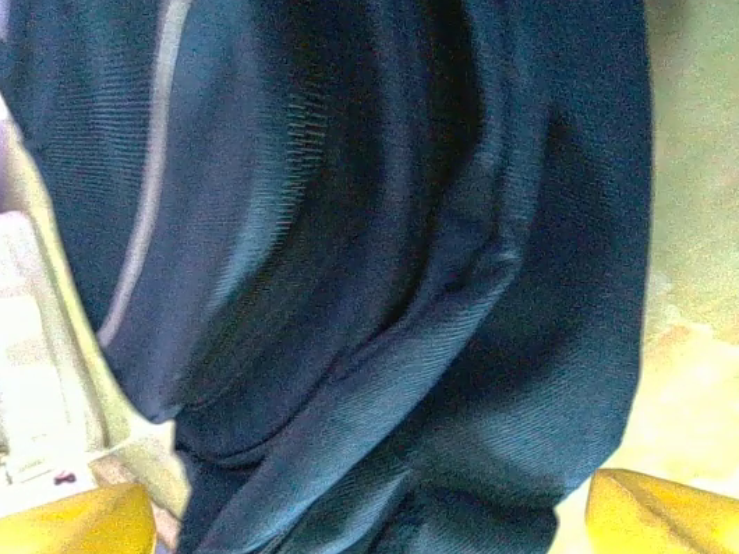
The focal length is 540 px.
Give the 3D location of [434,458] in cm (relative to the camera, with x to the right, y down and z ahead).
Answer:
(1.4, 4.1, 12.1)

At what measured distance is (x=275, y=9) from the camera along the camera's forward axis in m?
0.121

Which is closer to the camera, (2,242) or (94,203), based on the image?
(94,203)

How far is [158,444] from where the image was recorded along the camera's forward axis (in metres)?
0.406

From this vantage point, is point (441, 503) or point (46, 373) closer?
point (441, 503)

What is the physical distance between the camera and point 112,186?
0.221 meters

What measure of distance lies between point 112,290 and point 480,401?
0.629 ft

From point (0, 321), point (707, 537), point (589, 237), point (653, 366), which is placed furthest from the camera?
point (0, 321)

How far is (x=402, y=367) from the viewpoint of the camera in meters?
0.114

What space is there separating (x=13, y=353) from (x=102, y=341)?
0.850 feet

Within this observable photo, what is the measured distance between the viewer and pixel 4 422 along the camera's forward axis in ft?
1.445

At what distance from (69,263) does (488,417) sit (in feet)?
0.810

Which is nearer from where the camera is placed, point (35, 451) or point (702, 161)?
point (702, 161)

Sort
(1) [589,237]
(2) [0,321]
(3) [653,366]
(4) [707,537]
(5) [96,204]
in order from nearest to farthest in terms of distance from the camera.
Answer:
(4) [707,537]
(1) [589,237]
(3) [653,366]
(5) [96,204]
(2) [0,321]

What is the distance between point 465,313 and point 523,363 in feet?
0.060

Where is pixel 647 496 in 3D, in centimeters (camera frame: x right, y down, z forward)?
(4.0, 3.2, 7.8)

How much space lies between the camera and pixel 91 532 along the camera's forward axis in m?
0.073

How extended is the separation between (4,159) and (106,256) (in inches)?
15.55

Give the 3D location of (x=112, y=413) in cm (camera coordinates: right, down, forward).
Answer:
(-23.1, 12.3, 47.6)

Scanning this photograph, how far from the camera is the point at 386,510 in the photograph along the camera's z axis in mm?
126

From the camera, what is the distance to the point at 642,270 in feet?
0.346

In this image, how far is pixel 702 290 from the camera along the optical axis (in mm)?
124

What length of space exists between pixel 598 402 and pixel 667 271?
38mm
